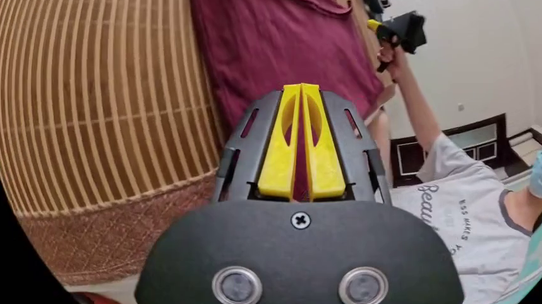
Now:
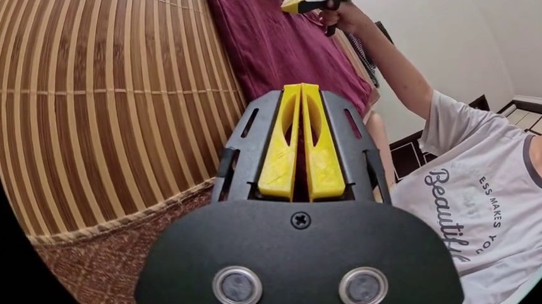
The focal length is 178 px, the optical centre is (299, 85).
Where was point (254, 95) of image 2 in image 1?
[227, 109]
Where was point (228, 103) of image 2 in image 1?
[199, 119]
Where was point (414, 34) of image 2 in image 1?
[449, 31]
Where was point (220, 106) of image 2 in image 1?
[191, 123]
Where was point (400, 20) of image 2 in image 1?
[436, 14]
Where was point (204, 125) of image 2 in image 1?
[174, 140]
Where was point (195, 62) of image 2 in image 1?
[171, 83]
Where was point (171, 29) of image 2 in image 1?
[151, 52]
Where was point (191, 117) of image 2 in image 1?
[164, 134]
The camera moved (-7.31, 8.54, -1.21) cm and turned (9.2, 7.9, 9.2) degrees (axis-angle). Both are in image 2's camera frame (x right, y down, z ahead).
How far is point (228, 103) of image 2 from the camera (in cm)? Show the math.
Match in image 1: (199, 119)
Lens distortion: too large to triangulate
Depth ≈ 20.8 cm
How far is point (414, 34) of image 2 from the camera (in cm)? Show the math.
Match in image 1: (449, 31)
Lens distortion: too large to triangulate
Depth ≈ 363.8 cm
